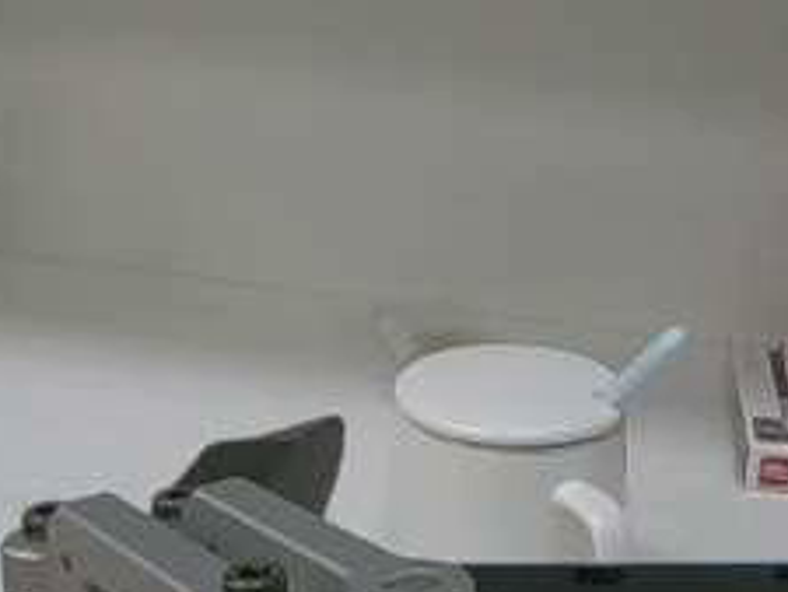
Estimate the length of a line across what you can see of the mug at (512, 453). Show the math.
Real size ≈ 8.0 cm
Endpoints: (394, 453), (625, 453)
Size in pixels = 625 - 394 = 231 px
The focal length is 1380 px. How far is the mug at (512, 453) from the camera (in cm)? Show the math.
Distance = focal length × real size / size in pixels = 1380 × 8.0 / 231 = 47.8 cm
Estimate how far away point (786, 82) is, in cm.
78.8
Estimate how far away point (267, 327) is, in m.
0.784
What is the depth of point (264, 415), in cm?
67.7
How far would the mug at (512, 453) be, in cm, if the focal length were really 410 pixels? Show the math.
Distance = focal length × real size / size in pixels = 410 × 8.0 / 231 = 14.2 cm
